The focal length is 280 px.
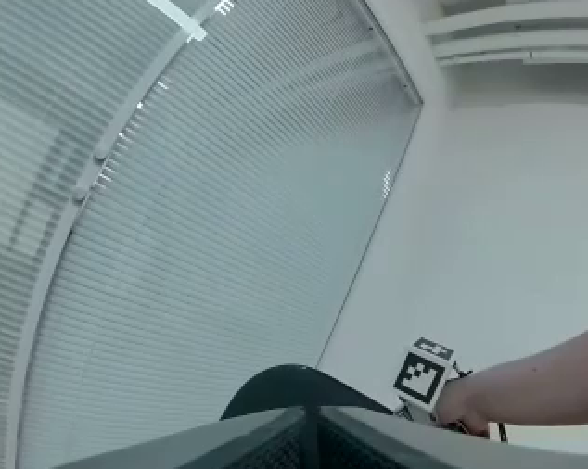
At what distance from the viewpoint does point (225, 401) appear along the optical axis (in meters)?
0.90

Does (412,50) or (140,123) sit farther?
(412,50)

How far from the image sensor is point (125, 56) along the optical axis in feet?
2.05

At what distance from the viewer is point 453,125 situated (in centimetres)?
150.8

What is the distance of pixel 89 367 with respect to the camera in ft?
2.06

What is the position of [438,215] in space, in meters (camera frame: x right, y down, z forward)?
(0.716, -0.106, 1.295)

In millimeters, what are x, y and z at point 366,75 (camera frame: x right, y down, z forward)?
(311, -723, 1169)

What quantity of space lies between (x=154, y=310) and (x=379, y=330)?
3.018ft

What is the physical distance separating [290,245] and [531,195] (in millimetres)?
1162

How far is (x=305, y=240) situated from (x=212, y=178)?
0.41 meters

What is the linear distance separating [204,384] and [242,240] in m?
0.51

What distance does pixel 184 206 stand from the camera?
2.540 ft

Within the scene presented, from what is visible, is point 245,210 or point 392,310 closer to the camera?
point 245,210

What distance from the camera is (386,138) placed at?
1.30 meters

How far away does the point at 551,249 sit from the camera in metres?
0.94

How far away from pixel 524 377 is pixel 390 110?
1.33 meters

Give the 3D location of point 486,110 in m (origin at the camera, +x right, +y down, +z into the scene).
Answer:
(1.136, -0.785, 1.428)

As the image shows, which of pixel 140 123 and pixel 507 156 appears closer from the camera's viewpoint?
pixel 140 123

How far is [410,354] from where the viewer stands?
323mm

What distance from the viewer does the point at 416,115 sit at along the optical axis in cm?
145.1

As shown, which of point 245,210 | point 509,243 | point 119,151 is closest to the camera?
point 119,151

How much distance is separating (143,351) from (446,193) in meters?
1.48

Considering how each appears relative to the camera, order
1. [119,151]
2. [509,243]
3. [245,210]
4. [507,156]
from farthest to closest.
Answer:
[507,156] > [509,243] > [245,210] > [119,151]
